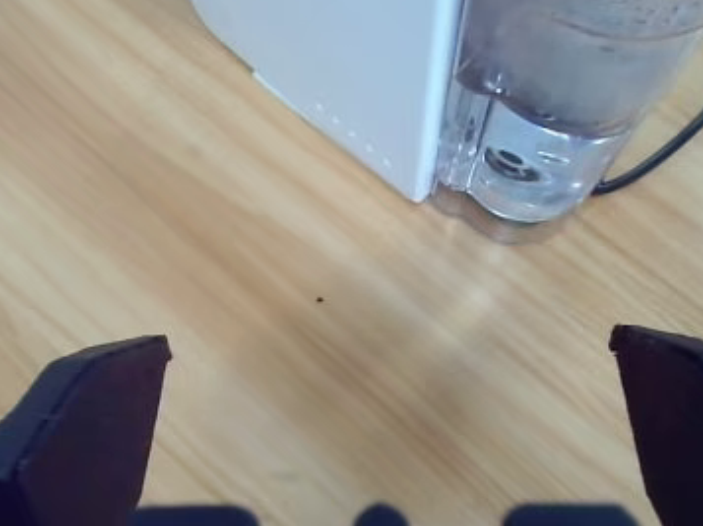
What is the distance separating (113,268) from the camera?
317mm

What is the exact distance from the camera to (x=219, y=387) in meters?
0.289

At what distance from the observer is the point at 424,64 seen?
232 millimetres

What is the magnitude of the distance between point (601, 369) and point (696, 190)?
0.117m

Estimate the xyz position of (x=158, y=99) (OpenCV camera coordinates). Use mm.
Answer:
(-109, -91, 359)

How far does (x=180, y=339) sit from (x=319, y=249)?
86 millimetres

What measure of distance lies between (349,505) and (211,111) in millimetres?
231

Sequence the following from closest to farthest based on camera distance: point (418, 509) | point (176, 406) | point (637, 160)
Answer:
point (418, 509) → point (176, 406) → point (637, 160)

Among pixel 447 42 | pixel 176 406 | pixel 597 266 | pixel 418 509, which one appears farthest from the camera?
pixel 597 266

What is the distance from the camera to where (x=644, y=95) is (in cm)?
21.2

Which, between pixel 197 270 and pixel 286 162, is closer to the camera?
pixel 197 270

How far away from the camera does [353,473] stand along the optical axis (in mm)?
269

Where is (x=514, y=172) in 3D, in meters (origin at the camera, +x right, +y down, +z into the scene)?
(0.072, -0.039, 0.265)

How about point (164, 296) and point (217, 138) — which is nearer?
point (164, 296)

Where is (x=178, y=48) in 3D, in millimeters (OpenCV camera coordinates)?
(-100, -122, 373)

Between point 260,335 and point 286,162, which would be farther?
point 286,162

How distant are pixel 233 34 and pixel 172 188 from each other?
8.9 cm

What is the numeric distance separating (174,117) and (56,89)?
72 mm

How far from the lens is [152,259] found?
319 mm

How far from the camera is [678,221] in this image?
315 millimetres

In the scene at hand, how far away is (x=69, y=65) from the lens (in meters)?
0.370

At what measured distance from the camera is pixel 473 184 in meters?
0.290

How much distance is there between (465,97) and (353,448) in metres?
0.162
